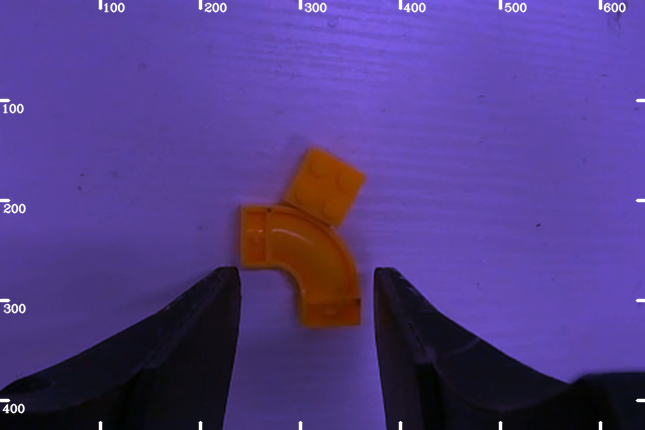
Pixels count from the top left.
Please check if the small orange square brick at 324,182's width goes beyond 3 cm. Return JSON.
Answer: {"answer": false}
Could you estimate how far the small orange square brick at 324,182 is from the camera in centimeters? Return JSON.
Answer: {"answer_cm": 15.1}
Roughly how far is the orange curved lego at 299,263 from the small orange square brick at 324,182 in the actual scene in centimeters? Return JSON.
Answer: {"answer_cm": 2.2}
